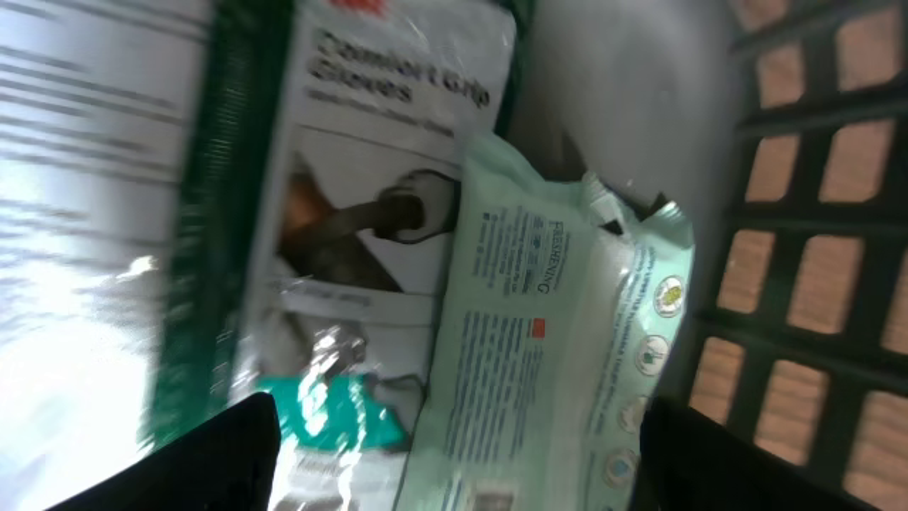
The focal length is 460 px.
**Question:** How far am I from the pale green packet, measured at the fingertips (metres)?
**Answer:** 0.049 m.

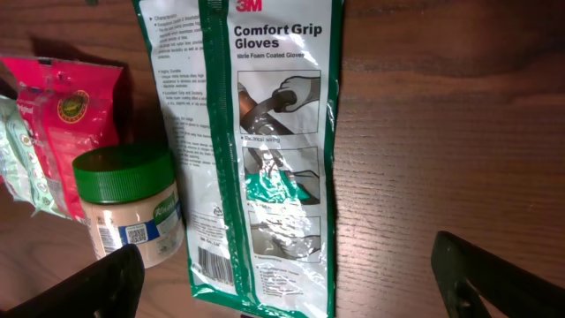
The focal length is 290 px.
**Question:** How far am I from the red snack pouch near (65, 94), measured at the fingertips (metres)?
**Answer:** 0.233 m.

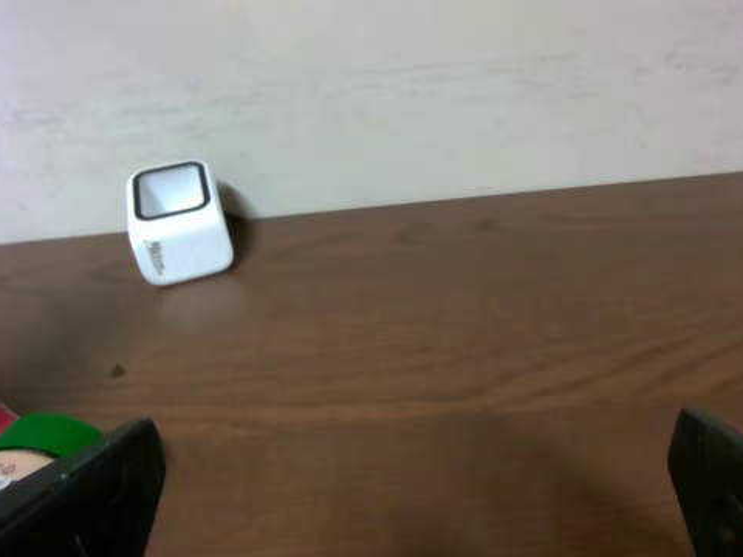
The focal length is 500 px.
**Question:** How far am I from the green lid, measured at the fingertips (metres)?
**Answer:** 0.239 m.

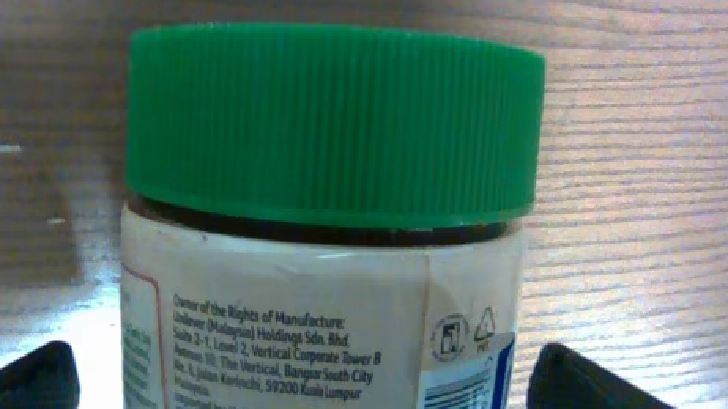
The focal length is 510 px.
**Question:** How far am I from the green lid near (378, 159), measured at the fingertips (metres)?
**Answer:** 0.054 m.

